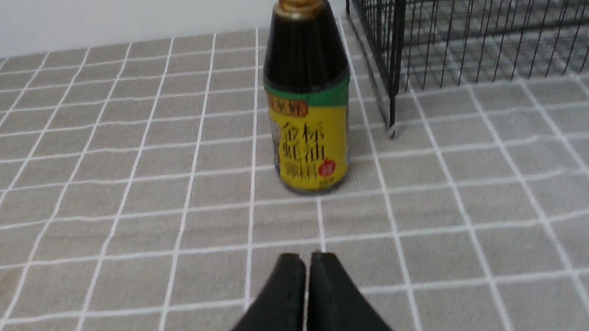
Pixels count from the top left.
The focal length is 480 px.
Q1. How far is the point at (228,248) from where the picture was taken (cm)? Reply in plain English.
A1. The range from the camera to the point at (228,248) is 32.8 cm.

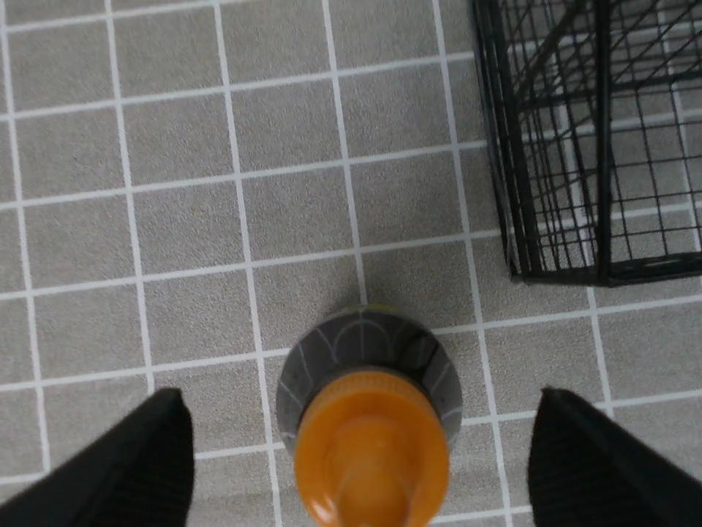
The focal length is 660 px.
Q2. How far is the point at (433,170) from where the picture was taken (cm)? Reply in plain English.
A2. The range from the camera to the point at (433,170) is 28.1 cm.

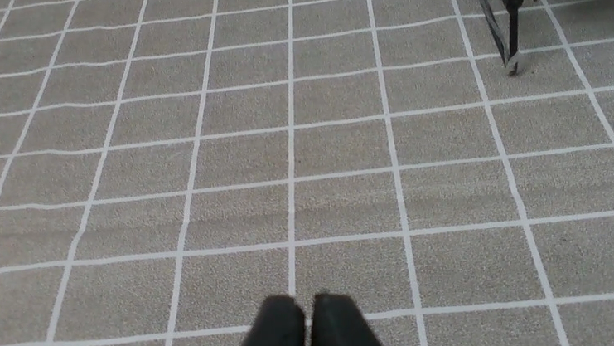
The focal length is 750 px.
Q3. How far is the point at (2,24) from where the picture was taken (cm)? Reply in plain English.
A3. The range from the camera to the point at (2,24) is 50.1 cm.

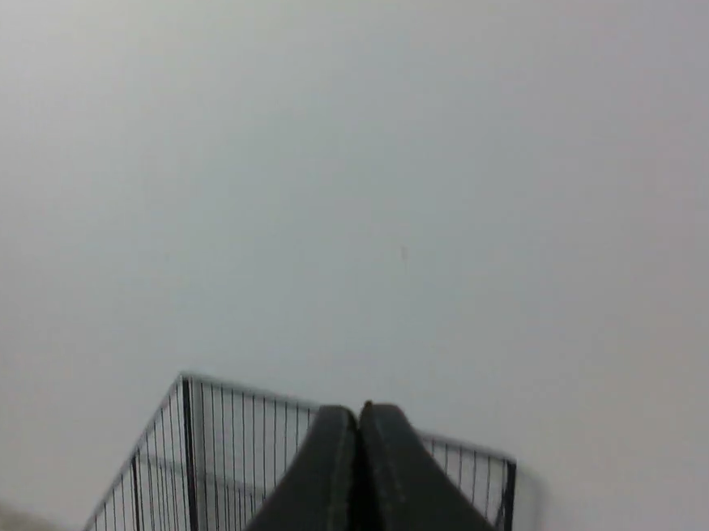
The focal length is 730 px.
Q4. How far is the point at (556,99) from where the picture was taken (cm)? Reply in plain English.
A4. The range from the camera to the point at (556,99) is 52.3 cm.

